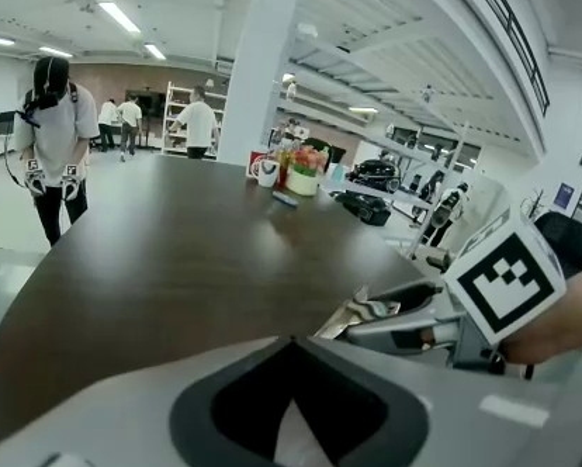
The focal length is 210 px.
Give the depth of the spot at (169,228) relative to the camera. Reply in plain English.
It's about 0.39 m away.
Give the depth of the spot at (475,139) relative to the camera. Reply in plain English.
It's about 3.83 m away.
Give the depth of the spot at (333,169) relative to the camera. Reply in plain English.
It's about 1.64 m away.
Give the depth of the spot at (377,211) relative to the camera. Reply in plain English.
It's about 1.97 m away.
Give the depth of the spot at (138,144) relative to the camera. Reply in plain English.
It's about 4.38 m away.
Give the depth of the spot at (352,189) relative to the camera. Reply in plain English.
It's about 1.56 m away.
